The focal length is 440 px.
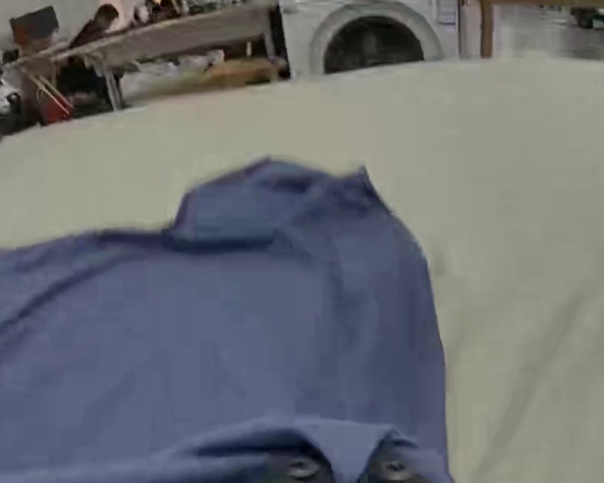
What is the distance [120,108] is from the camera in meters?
1.910

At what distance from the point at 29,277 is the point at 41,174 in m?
0.397

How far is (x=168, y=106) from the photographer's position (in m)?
0.978

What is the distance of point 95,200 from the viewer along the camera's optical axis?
587 millimetres

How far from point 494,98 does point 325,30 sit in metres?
0.850

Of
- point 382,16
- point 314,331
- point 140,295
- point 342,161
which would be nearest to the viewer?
point 314,331

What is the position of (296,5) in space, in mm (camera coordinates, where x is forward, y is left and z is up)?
(1313, 31, 776)

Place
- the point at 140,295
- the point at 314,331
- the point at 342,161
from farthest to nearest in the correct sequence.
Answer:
the point at 342,161 > the point at 140,295 > the point at 314,331

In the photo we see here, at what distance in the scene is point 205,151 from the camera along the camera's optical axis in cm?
66.2

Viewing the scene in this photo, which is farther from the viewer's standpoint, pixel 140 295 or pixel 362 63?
pixel 362 63

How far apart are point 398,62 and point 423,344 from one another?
134.9 centimetres

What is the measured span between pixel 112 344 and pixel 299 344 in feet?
0.520

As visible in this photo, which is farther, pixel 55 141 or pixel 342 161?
pixel 55 141

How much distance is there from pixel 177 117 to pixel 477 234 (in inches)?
27.59

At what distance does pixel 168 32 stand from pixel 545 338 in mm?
1663

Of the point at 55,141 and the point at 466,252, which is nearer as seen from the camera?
the point at 466,252

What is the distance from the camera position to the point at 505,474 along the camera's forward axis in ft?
0.646

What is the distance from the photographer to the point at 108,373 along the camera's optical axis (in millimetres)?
308

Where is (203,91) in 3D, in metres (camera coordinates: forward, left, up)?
(1.718, 0.413, 0.618)

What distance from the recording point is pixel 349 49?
1403 mm

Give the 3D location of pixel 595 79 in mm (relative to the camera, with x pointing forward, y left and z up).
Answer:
(748, -614, 352)

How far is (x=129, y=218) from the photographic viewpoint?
51.8cm

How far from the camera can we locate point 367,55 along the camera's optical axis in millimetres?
1410
